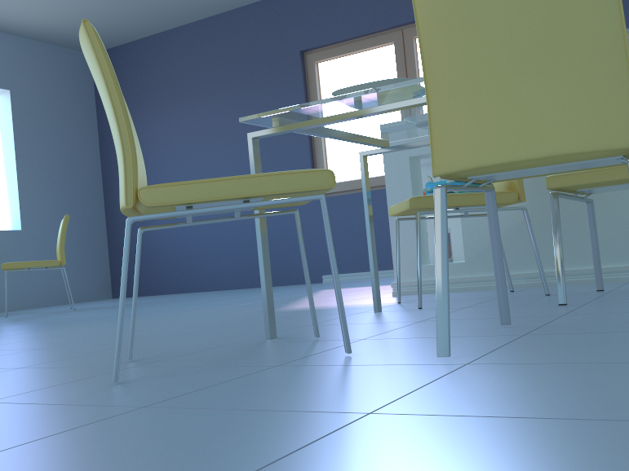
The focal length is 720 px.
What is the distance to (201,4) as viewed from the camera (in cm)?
633

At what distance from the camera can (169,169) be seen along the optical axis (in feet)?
22.8

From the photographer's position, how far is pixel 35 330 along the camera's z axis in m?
3.32

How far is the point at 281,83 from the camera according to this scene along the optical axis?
20.5 feet

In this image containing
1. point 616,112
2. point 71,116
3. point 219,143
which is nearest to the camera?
point 616,112

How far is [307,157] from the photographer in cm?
613

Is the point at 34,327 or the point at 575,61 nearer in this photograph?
the point at 575,61

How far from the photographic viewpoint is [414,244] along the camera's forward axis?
324 centimetres

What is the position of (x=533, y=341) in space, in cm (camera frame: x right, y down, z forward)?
(43, 21, 139)

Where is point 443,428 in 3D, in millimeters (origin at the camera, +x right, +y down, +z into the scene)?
(142, 213, 792)

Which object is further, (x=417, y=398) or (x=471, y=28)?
(x=471, y=28)

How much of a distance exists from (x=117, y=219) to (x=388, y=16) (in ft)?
11.2

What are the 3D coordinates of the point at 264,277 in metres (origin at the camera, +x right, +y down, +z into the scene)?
(-0.13, 0.11, 1.93)

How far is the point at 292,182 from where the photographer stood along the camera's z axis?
1440mm

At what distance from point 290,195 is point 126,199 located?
0.33 meters

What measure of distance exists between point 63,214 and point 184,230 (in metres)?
1.18

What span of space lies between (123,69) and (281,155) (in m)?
2.10

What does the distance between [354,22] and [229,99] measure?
138 centimetres

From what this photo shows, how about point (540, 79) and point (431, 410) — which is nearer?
point (431, 410)

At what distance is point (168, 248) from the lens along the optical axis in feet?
22.9

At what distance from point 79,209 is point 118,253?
0.58 m

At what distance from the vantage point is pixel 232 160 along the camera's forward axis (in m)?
6.55

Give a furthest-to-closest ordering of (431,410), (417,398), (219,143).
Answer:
1. (219,143)
2. (417,398)
3. (431,410)
